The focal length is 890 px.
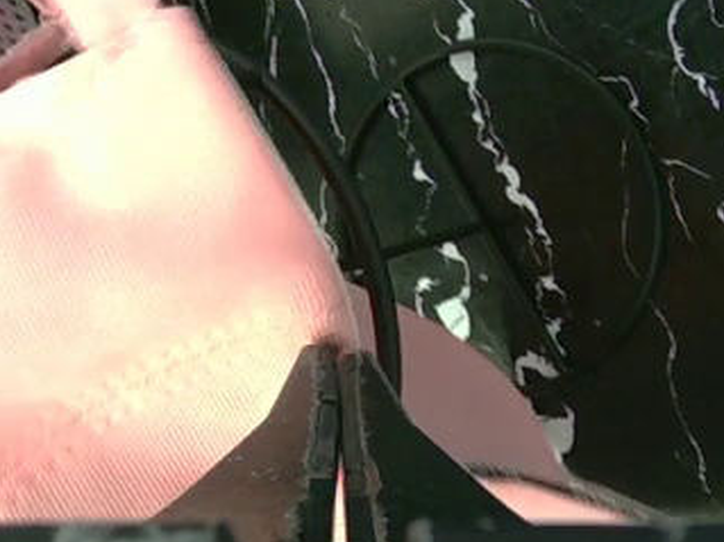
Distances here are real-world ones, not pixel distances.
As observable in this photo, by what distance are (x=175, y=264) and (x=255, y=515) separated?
0.236 ft

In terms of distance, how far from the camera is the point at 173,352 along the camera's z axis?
14.7 cm

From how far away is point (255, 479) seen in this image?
0.296 ft

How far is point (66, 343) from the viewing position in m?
0.147

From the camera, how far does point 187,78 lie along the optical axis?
0.485 ft

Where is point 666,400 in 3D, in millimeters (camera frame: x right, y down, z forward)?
(111, 47, 327)

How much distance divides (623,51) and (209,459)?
235 mm

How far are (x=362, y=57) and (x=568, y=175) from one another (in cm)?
10.7

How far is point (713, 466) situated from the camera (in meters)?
0.320

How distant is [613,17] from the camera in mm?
319

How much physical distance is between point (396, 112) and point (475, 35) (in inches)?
1.88

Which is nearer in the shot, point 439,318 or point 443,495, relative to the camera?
point 443,495

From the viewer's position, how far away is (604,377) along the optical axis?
33.9 cm

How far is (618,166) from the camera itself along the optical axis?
1.070ft

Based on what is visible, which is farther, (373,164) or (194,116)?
(373,164)

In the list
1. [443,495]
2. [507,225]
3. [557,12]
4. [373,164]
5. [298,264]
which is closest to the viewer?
[443,495]

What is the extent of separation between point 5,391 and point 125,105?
2.06 inches

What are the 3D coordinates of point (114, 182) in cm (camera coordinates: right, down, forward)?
(-4.1, -1.5, 14.6)

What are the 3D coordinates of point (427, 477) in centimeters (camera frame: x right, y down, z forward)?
(0.7, 2.1, 9.1)

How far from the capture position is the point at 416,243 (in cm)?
37.7

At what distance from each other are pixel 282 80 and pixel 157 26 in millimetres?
264

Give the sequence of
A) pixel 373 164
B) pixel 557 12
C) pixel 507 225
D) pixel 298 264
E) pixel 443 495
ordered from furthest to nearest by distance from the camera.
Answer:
pixel 373 164, pixel 507 225, pixel 557 12, pixel 298 264, pixel 443 495

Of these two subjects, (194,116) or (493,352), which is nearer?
(194,116)
